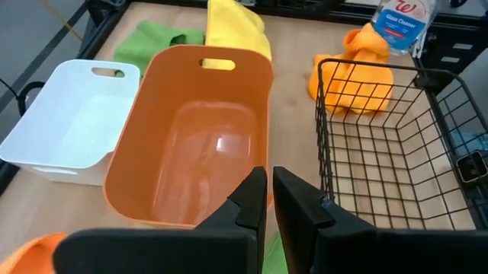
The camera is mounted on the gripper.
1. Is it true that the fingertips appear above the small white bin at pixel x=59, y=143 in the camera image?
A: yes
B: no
B
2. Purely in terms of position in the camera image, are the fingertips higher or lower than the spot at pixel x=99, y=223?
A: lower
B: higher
B
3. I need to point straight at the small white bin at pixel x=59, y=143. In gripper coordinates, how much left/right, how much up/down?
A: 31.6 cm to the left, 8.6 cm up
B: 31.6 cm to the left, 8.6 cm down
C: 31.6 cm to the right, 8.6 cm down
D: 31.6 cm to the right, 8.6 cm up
B
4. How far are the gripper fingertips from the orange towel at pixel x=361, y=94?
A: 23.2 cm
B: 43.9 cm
B
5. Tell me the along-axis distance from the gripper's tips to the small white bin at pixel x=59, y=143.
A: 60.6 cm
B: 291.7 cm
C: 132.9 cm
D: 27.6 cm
D
